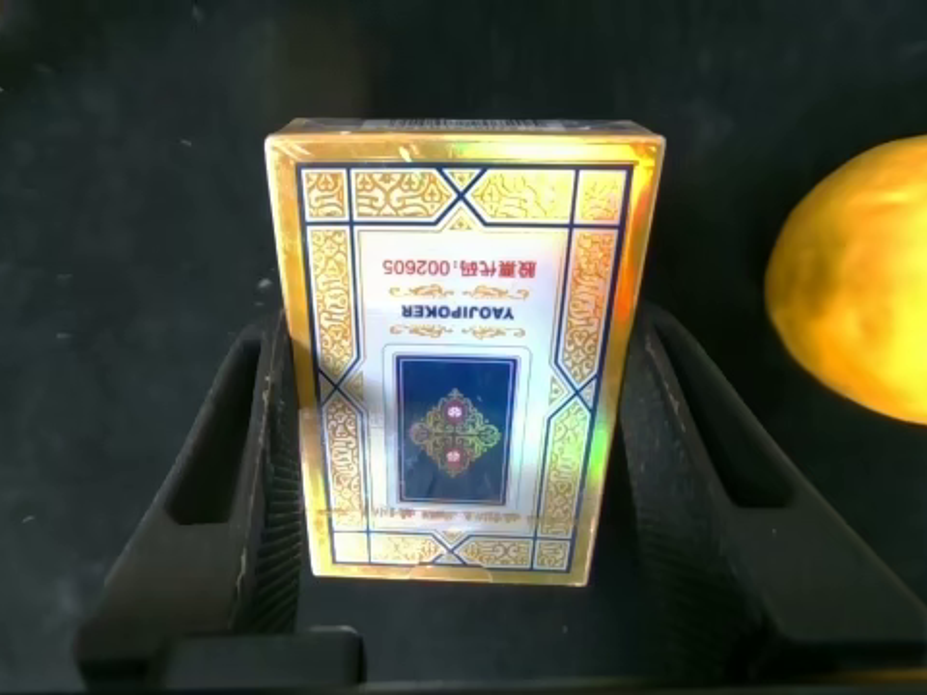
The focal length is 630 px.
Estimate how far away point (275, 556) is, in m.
0.08
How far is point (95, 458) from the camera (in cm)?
21.6
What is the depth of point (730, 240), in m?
0.18
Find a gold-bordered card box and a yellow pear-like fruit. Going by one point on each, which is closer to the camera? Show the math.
Gold-bordered card box: pixel (462, 224), depth ≈ 9.5 cm
Yellow pear-like fruit: pixel (900, 261), depth ≈ 13.4 cm
Compare the depths: 9.5 < 13.4
Closer: gold-bordered card box
